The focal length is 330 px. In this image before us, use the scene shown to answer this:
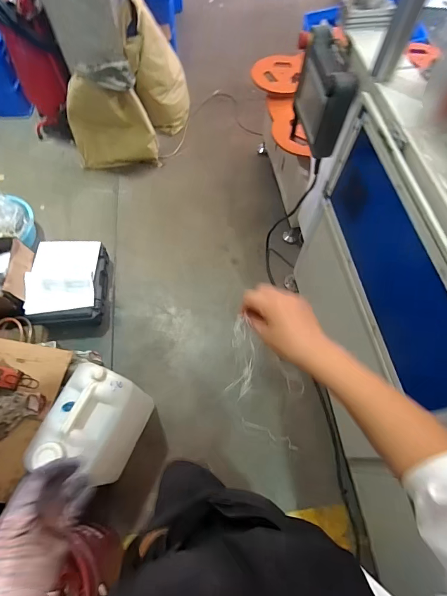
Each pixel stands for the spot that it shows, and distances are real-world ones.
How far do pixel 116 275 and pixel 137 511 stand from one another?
1023mm

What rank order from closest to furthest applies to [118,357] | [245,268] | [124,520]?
[124,520] → [118,357] → [245,268]

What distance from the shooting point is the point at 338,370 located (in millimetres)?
368

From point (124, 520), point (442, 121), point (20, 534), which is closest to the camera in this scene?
point (20, 534)

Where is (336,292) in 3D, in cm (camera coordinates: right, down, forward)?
(41.4, -1.9, 119.2)

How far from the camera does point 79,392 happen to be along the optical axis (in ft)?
3.307

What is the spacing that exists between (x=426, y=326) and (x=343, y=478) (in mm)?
841

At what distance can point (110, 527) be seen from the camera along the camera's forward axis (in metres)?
1.139

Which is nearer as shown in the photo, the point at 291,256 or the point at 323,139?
the point at 323,139

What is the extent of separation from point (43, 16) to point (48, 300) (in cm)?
131.5

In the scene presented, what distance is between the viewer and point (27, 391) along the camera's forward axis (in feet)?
3.928

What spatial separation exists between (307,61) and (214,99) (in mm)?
1260

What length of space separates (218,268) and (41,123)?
1443 mm

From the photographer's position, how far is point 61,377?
1240mm

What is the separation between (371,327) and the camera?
0.840m

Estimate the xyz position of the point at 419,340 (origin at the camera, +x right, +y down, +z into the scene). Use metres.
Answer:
(0.441, 0.095, 0.732)

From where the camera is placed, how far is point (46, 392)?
121.8 cm

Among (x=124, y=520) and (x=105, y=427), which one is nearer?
(x=105, y=427)

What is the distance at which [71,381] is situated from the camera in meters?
1.035

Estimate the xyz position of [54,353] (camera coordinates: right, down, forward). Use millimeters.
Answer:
(-659, 215, 1267)

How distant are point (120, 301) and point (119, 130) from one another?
0.929 m

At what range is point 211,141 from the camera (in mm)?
2024

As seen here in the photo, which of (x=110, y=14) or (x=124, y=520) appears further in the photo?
(x=110, y=14)
